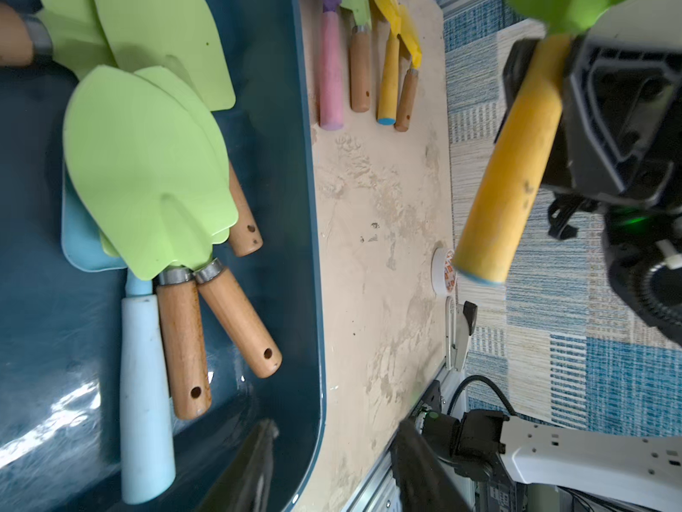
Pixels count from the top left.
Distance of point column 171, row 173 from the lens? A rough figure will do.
16 cm
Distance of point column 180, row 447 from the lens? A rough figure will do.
20 cm
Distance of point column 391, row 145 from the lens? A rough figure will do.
41 cm
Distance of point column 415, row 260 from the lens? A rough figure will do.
49 cm
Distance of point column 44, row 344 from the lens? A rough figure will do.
15 cm
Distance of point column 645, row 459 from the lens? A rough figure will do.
32 cm
